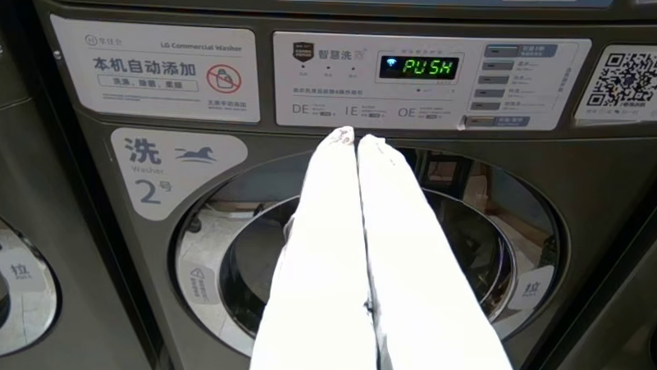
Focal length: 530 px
what's the real distance pixel (485, 192) to pixel (61, 230)
(in cm) Number only.
54.9
Can you tell how far pixel (476, 147) is from the camera in cm? Number only.
56.3
How far does pixel (60, 178) lie from the point of view of this shot in cm? Number only.
65.9
How far away does pixel (61, 230) sit from the point where this was shot in cm? Number only.
71.2
In three-dimensional space, how far apart are pixel (232, 120) and pixel (476, 147) in cm? Number only.
25.0
Is pixel (232, 120) in excess of 70 cm from the lens?
No.
Tell me the distance from the viewpoint to pixel (485, 192). (in cm) Number only.
62.8
